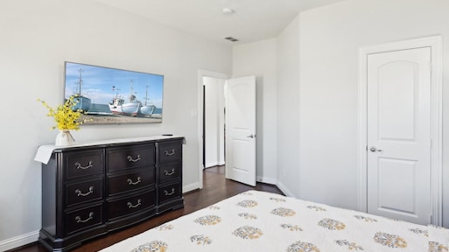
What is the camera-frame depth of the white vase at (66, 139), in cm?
252.5
